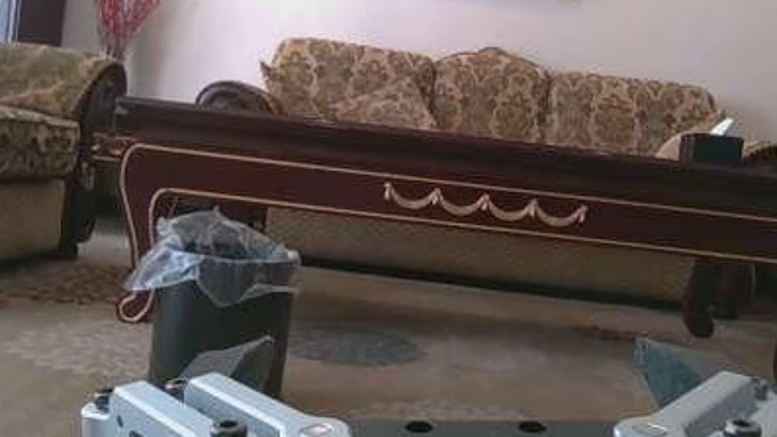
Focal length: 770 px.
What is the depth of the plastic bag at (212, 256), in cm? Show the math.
Real size ≈ 22.3 cm
Opposite edges: (154, 247), (296, 271)
Apparent size = √((296 - 154)² + (271 - 247)²) = 144 px
Distance = focal length × real size / apparent size = 770 × 22.3 / 144 = 119.2 cm
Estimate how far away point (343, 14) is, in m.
3.849
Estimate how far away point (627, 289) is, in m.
2.885
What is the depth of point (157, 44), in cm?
388.3
